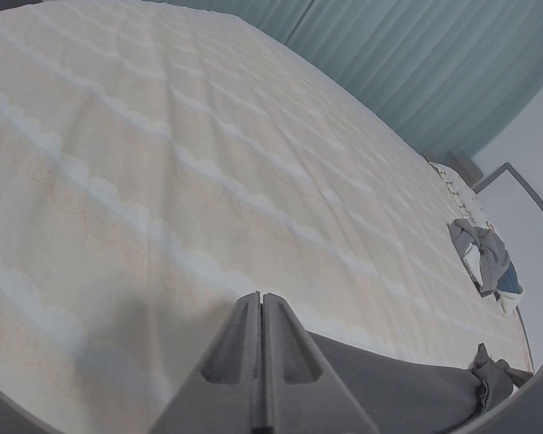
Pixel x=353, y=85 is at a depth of 122.9 cm.
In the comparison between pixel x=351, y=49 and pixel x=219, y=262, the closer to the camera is pixel x=219, y=262.
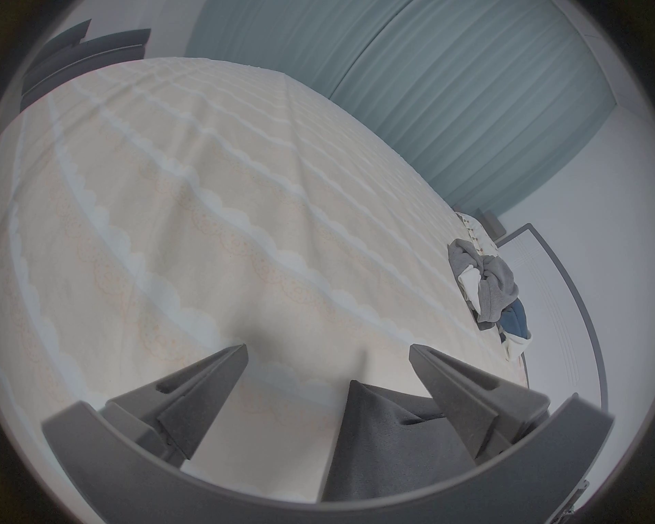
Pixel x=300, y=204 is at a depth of 17.9 cm.
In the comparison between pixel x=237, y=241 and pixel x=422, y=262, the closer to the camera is pixel x=237, y=241.
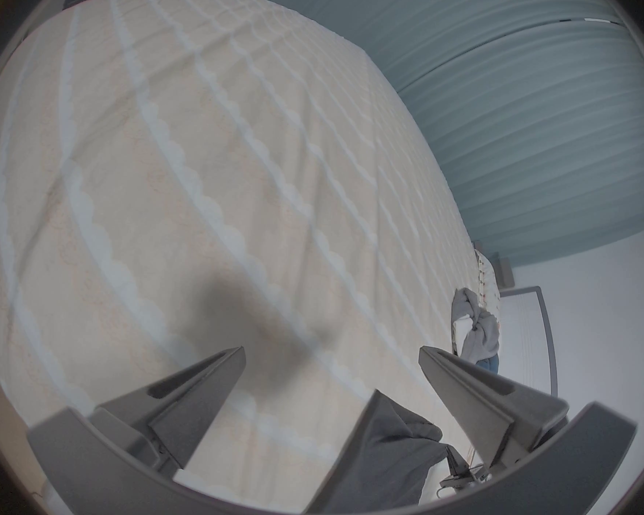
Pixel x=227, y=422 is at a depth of 9.7 cm.
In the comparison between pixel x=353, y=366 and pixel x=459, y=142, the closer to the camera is pixel x=353, y=366.
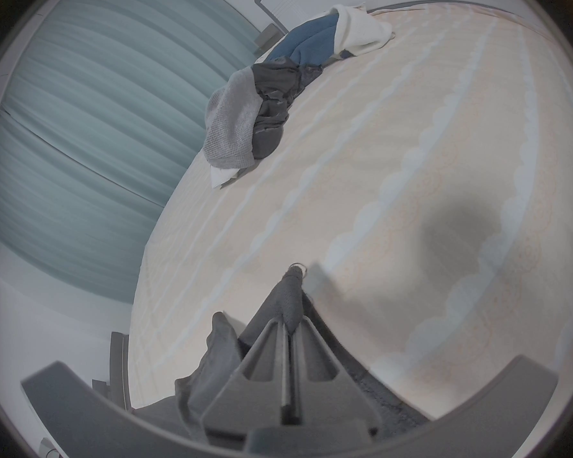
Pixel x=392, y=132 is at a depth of 11.9 cm.
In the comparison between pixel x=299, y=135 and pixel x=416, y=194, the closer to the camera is pixel x=416, y=194.
